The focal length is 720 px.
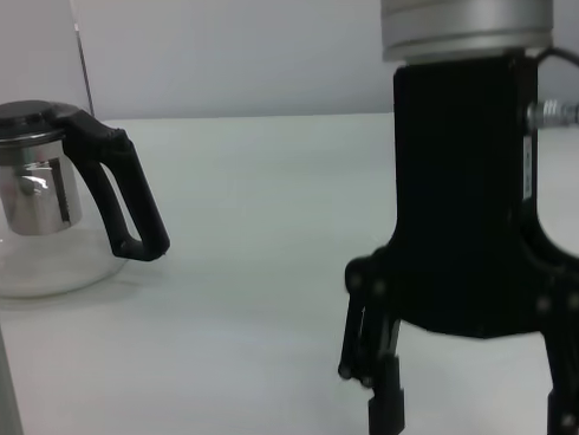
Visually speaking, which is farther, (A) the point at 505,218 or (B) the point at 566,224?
(B) the point at 566,224

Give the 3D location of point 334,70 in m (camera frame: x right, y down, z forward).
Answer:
(0.051, -0.168, 0.834)

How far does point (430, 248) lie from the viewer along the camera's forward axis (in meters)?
0.25

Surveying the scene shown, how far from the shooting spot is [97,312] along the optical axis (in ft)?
1.52

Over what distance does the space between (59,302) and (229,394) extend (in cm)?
16.4

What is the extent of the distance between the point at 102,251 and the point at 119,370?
0.13 metres

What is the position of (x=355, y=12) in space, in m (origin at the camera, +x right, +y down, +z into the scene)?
(0.071, -0.224, 0.804)

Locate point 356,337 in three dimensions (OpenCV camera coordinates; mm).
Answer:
(26, 47, 284)

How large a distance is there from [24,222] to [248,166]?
0.27 m

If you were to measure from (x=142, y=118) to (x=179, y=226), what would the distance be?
1.109 feet

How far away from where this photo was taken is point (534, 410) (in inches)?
14.11

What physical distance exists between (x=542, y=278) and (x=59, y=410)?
0.26 metres

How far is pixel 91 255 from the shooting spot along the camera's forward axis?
0.51 m

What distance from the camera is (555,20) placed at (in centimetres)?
79.0

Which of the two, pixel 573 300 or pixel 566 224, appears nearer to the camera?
pixel 573 300

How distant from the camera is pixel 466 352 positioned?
15.93 inches

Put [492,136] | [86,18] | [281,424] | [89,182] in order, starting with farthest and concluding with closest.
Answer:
[86,18] → [89,182] → [281,424] → [492,136]

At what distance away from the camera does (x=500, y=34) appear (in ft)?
0.75

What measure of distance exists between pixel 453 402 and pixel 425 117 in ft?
0.60

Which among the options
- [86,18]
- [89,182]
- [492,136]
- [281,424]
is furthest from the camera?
[86,18]

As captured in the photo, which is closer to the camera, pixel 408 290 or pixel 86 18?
pixel 408 290

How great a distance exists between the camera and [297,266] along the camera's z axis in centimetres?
50.7

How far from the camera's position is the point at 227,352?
1.359 feet
